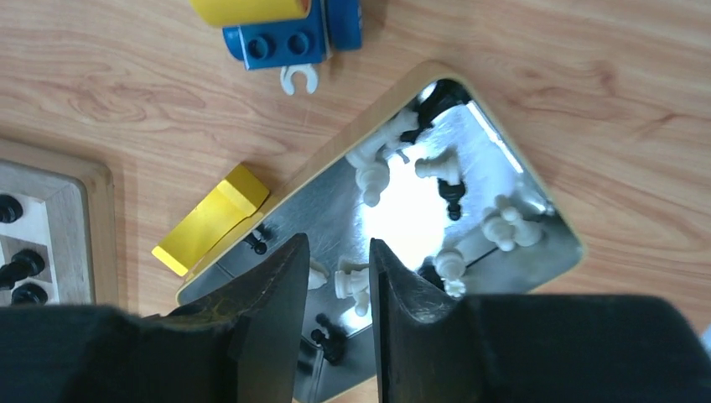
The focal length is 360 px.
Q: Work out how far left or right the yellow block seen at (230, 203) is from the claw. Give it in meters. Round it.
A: Left: 0.07 m.
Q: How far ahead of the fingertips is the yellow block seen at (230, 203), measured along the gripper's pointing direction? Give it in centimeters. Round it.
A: 5 cm.
